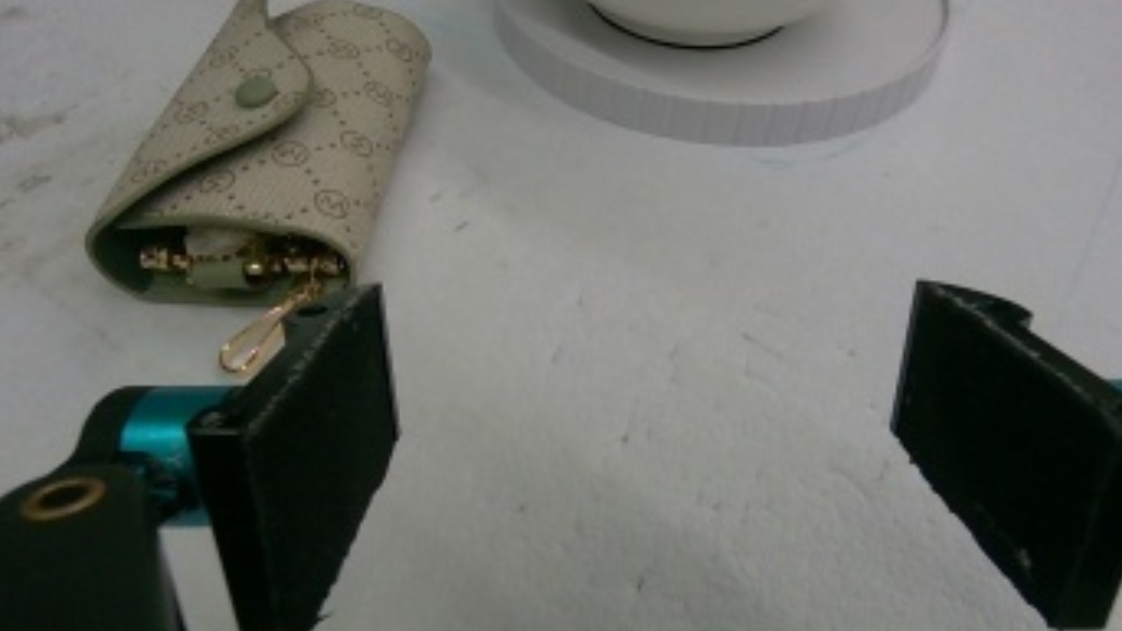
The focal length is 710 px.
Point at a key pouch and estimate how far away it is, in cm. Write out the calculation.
Position in the image: (233, 220)
Endpoints: (160, 118), (380, 194)
Apparent size = sqrt((380 - 160)^2 + (194 - 118)^2) = 233 px
True size ≈ 5.6 cm
Depth = focal length * true size / apparent size = 710 * 5.6 / 233 = 17.1 cm
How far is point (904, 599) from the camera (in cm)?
13.9
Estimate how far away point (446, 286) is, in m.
0.184
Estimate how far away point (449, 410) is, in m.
0.161
